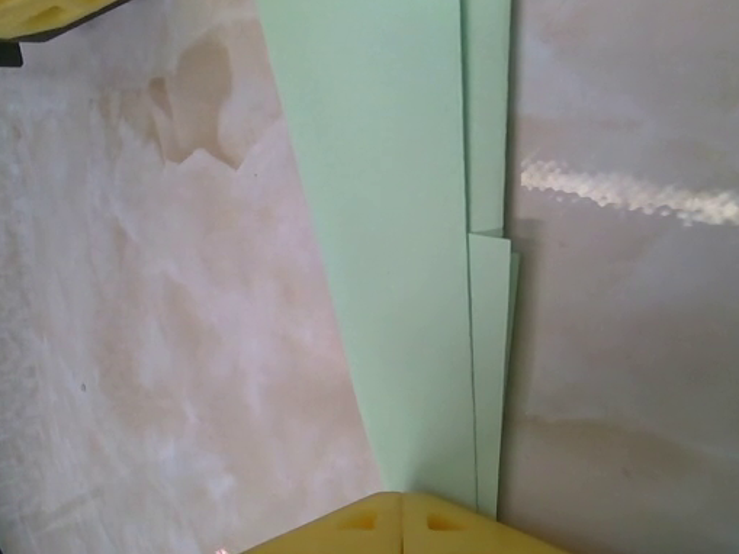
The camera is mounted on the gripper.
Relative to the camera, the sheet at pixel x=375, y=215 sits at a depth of 8.7 cm.
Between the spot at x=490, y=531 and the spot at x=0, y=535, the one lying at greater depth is the spot at x=0, y=535.
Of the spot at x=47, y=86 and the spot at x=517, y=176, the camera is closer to the spot at x=517, y=176.
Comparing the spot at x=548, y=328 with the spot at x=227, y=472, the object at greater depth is the spot at x=227, y=472.
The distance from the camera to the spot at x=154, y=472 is 16.4 cm.
